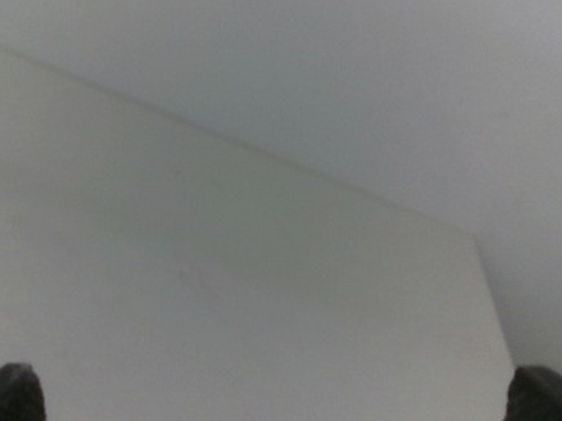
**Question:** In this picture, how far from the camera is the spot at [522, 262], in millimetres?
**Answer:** 695

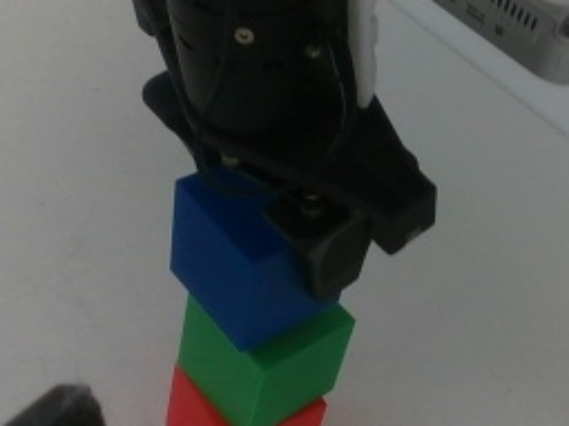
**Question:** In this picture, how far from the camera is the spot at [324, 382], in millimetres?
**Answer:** 437

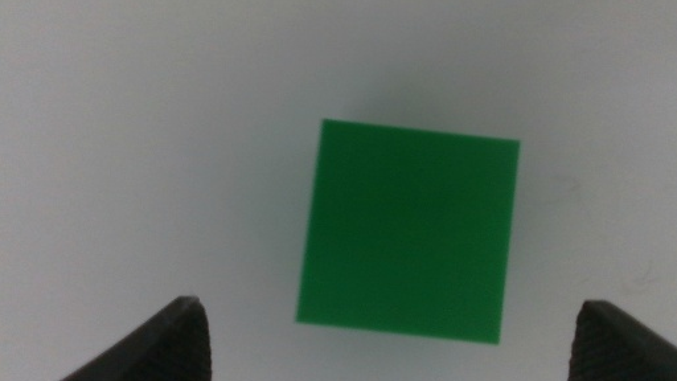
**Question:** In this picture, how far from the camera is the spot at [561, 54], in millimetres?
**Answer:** 191

